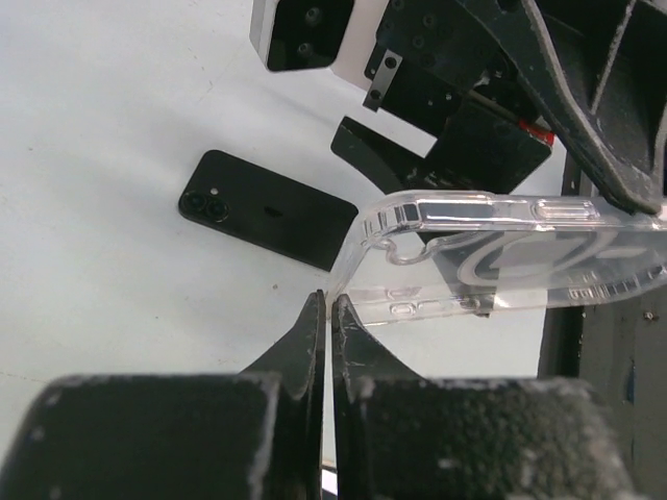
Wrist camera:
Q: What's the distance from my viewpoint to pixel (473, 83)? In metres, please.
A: Roughly 0.185 metres
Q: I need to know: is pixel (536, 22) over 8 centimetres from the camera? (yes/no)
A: Yes
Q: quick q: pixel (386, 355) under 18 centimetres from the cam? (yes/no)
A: Yes
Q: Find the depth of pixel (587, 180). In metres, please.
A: Roughly 0.508 metres
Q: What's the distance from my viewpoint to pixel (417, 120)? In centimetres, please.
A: Roughly 22.2 centimetres
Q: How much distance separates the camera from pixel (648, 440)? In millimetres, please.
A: Roughly 371 millimetres
